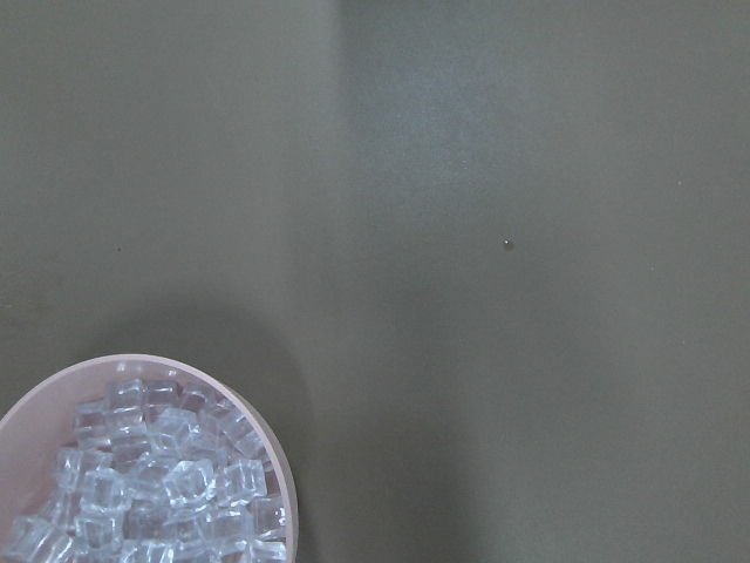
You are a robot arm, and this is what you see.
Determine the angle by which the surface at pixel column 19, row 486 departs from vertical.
11°

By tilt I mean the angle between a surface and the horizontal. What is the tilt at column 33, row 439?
77°

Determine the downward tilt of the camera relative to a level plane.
77°

